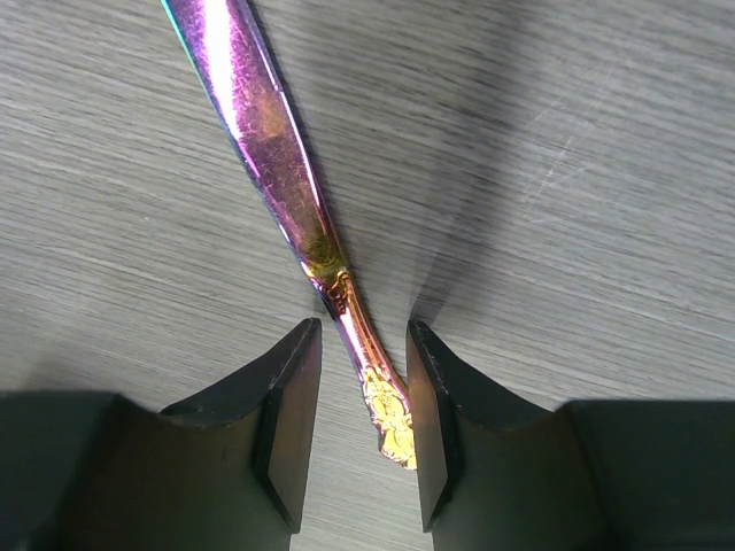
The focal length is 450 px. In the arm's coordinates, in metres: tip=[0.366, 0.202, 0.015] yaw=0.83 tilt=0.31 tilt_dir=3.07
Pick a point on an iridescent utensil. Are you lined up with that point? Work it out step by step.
Iridescent utensil: at (218, 31)
Where the gripper would land: (360, 329)
Offset right in the image ~ -0.031 m
Offset up in the image ~ 0.088 m
Image right, in the arm's axes = (cos(yaw), sin(yaw)) = (cos(0.83), sin(0.83)) = (0.675, 0.738)
Image up, in the arm's axes = (-sin(yaw), cos(yaw)) = (-0.738, 0.675)
Move = offset right * image right + offset up * image up = -0.031 * (0.675, 0.738) + 0.088 * (-0.738, 0.675) = (-0.086, 0.037) m
Target = tip + move = (0.366, 0.202) + (-0.086, 0.037) = (0.280, 0.239) m
Distance to move = sqrt((-0.086)**2 + 0.037**2) = 0.094 m
Lined up (within 0.02 m)? 0.094 >= 0.02, so no
